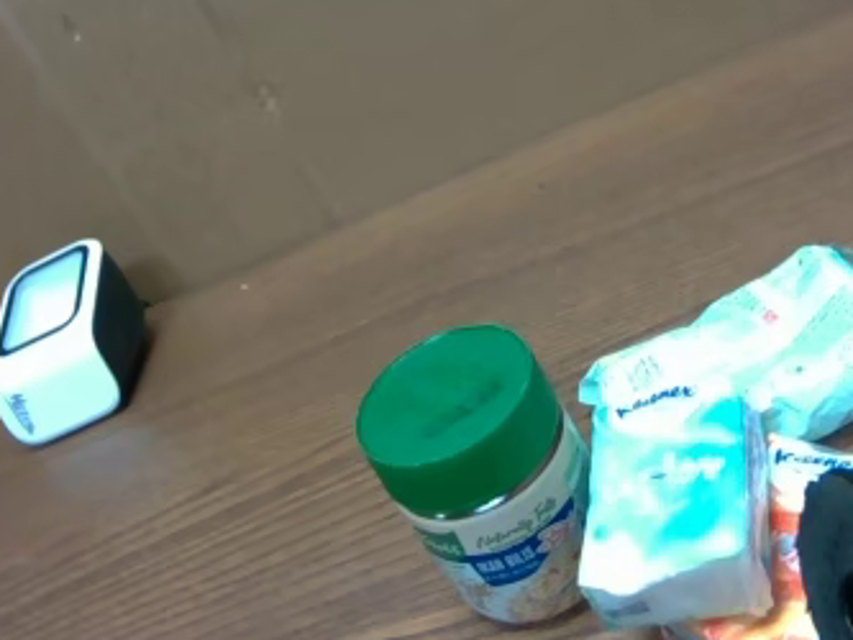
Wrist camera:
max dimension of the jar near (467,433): 4 inches
